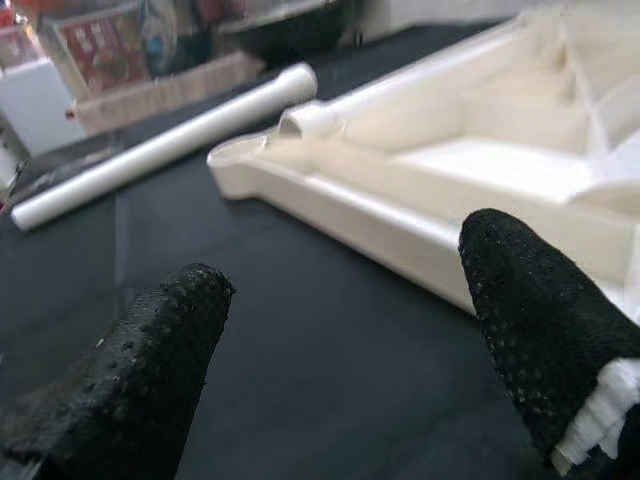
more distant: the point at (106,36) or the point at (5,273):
the point at (106,36)
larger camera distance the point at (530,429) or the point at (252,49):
the point at (252,49)
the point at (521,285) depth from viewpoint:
7.3cm
